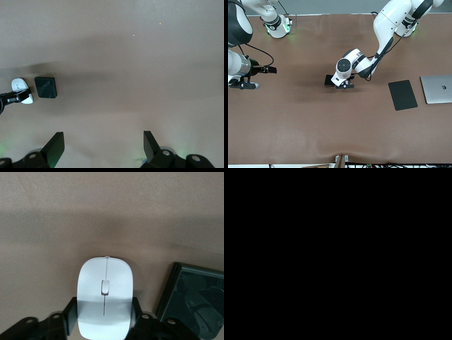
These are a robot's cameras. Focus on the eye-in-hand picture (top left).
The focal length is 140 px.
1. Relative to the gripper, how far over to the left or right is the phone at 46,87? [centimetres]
left: 23.6cm
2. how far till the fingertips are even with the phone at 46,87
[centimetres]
34.9cm
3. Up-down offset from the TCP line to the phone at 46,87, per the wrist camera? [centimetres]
up: 0.8cm
